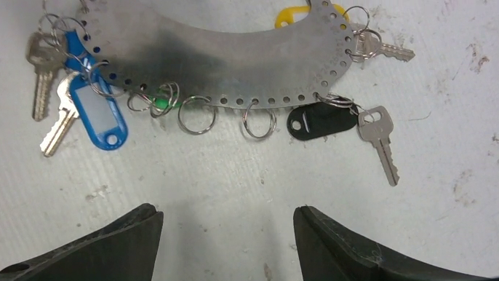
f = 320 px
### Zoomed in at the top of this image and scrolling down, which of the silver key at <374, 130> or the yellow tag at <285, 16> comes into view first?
the yellow tag

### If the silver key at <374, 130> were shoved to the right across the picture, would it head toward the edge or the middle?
the edge

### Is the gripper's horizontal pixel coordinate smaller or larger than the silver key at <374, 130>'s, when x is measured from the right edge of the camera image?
larger

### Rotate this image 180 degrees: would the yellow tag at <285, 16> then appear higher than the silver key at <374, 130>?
no

